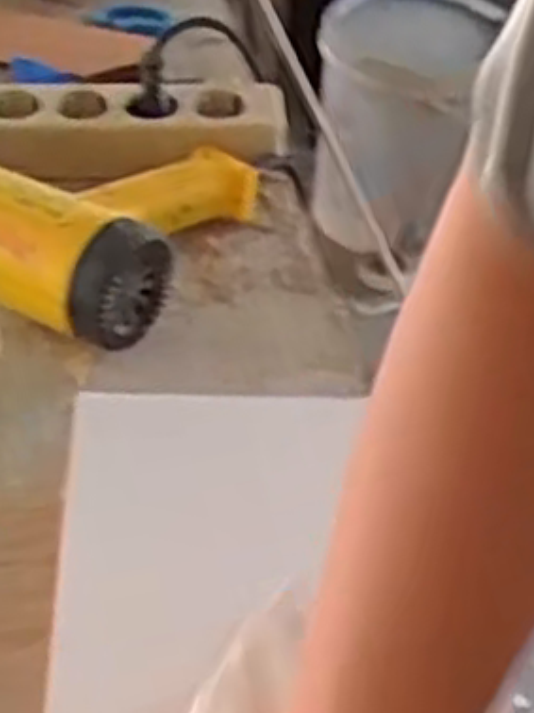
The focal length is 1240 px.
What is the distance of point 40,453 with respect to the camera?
0.63m

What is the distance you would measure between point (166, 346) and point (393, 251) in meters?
1.46

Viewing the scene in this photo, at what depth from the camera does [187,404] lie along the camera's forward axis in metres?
0.59

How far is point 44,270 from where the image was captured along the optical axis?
2.148 ft

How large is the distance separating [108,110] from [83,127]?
0.02 meters

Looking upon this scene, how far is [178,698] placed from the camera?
1.590 ft

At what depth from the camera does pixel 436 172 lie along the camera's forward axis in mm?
2146

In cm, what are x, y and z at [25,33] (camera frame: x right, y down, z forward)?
(-18.6, -24.8, 94.6)

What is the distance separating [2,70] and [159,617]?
1.726 feet

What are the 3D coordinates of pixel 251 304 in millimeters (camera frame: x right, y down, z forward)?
(-9, -30, 725)

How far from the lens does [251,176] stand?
76.2cm

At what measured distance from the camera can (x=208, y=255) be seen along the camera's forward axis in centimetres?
75.0

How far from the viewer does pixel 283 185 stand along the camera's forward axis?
2.589ft

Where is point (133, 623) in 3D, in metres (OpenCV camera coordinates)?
(-0.055, 0.110, 0.502)

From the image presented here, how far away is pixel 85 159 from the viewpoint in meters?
0.79
